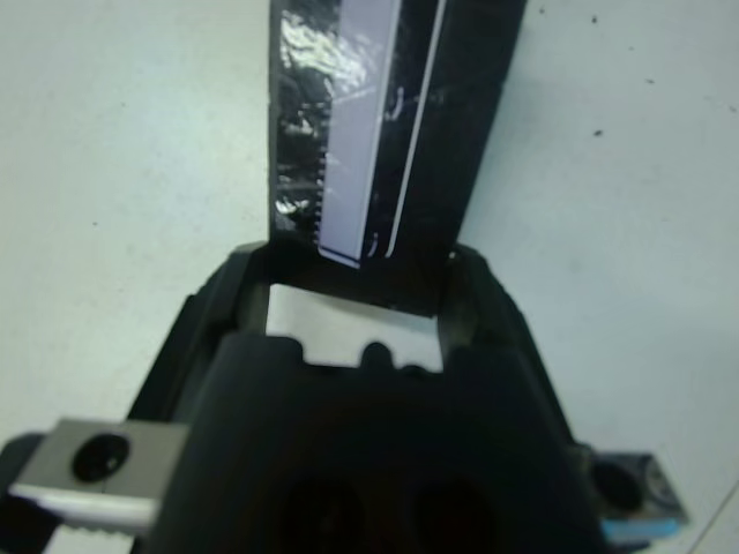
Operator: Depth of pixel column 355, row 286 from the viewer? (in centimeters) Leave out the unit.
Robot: 10.6
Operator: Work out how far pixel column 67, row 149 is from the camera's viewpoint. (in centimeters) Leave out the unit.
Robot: 13.5
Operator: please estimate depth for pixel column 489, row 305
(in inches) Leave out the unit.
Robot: 3.2
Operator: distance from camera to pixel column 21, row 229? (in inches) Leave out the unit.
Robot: 5.4
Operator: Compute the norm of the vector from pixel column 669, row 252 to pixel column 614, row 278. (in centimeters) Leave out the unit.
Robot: 2.5
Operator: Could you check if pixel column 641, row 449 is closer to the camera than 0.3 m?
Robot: yes
